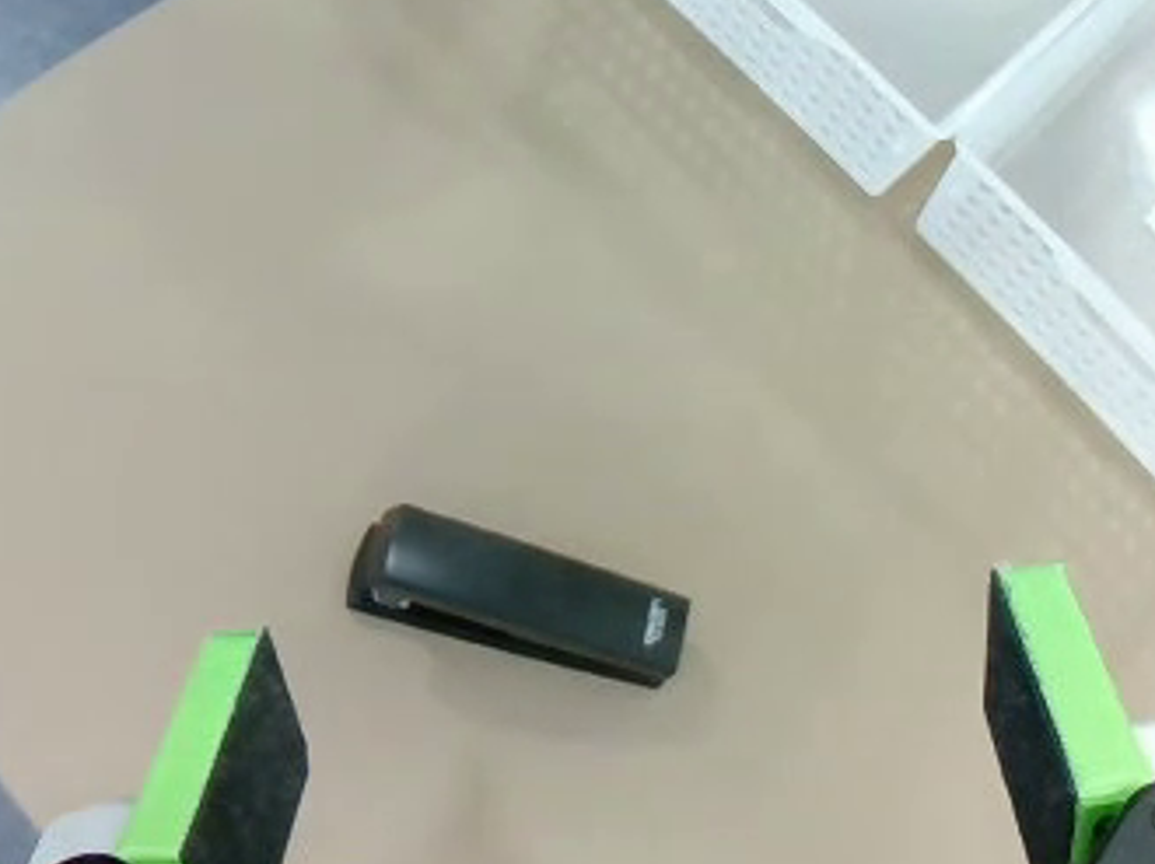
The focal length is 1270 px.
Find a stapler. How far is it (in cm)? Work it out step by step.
Location: (519, 599)
Edges: (359, 552), (680, 639)
Apparent span = √((680 - 359)² + (639 - 552)²) = 333 px
Real span ≈ 11.5 cm
Distance = focal length · real span / apparent span = 1270 · 11.5 / 333 = 43.9 cm
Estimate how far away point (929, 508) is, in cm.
49.8
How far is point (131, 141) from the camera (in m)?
0.518
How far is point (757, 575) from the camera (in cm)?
47.8
